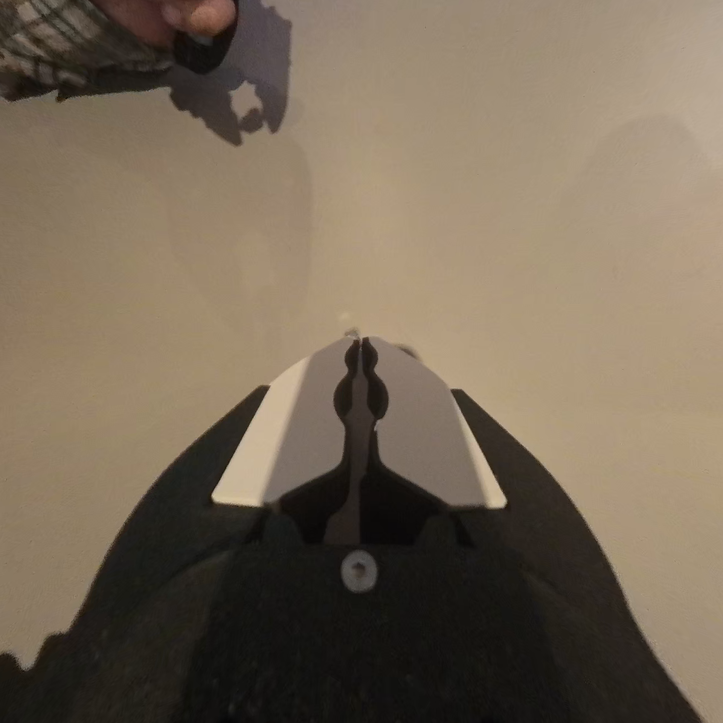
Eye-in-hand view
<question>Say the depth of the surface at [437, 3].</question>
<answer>The range from the camera to the surface at [437, 3] is 8.8 inches.</answer>
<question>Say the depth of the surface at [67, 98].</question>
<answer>The range from the camera to the surface at [67, 98] is 9.8 inches.</answer>
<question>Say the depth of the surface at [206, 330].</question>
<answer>The range from the camera to the surface at [206, 330] is 7.1 inches.</answer>
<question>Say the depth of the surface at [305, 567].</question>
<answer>The range from the camera to the surface at [305, 567] is 1.9 inches.</answer>
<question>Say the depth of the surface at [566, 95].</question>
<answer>The range from the camera to the surface at [566, 95] is 7.4 inches.</answer>
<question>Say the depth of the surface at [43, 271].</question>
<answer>The range from the camera to the surface at [43, 271] is 8.1 inches.</answer>
